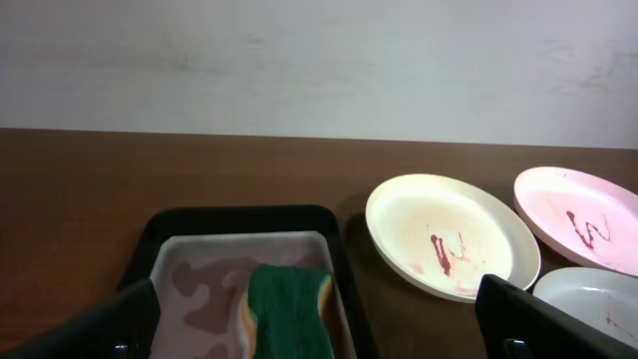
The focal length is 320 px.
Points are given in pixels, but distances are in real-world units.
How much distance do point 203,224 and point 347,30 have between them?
393mm

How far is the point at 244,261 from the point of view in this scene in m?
0.32

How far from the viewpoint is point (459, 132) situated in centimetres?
65.4

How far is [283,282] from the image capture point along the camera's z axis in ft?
0.89

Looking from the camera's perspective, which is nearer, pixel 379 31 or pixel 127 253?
pixel 127 253

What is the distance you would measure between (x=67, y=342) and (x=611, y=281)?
437 mm

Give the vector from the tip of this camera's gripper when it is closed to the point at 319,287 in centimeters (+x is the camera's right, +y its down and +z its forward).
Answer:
(0.0, 5.6, 17.6)

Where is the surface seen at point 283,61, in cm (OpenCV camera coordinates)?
(-6.3, -20.3, 55.2)

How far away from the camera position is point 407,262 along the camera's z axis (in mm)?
336

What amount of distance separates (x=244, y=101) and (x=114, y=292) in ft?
1.26

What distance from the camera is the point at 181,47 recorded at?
524 millimetres

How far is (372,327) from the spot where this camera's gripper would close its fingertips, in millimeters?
206

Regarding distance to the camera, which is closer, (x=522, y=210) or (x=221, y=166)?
(x=522, y=210)

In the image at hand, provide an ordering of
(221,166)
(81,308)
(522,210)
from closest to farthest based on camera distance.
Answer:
(81,308)
(522,210)
(221,166)

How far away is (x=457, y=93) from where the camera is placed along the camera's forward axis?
61.3cm

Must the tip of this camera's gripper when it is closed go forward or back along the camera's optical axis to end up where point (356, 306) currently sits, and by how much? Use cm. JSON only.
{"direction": "forward", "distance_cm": 17.6}

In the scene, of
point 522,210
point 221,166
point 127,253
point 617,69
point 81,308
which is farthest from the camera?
point 617,69

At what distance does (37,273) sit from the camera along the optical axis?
11.73 inches

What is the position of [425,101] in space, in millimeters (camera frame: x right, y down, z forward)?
(200, -151, 615)

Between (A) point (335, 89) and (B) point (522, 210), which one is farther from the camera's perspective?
(A) point (335, 89)

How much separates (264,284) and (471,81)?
21.38 inches

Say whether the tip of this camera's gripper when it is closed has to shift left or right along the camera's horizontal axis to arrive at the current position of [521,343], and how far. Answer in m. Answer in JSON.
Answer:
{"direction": "right", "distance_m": 0.049}

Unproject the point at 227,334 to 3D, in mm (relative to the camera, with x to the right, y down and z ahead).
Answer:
(-73, 122, 255)

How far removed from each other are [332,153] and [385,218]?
22.3cm

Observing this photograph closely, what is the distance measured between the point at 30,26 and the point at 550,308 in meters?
0.70

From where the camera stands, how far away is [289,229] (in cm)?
36.4

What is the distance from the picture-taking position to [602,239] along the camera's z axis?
0.39 m
